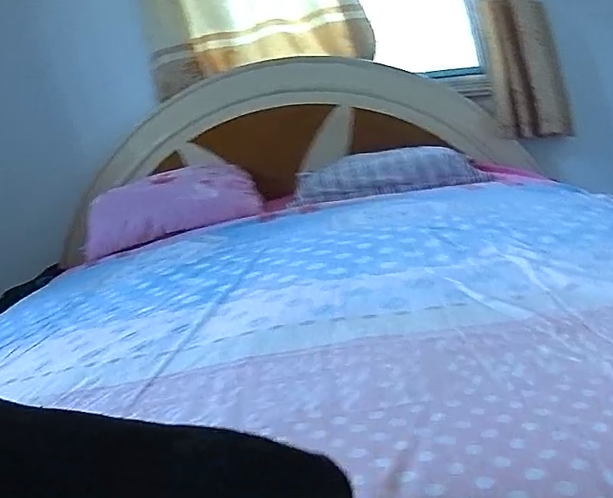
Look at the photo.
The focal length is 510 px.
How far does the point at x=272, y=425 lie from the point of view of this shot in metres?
approx. 0.33 m
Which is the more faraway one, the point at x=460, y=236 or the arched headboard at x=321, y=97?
the arched headboard at x=321, y=97
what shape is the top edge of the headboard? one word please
arched
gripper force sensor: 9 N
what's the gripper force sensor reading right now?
the gripper force sensor reads 9 N.
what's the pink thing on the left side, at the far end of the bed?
a pink pillow
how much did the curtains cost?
can't tell from a photo
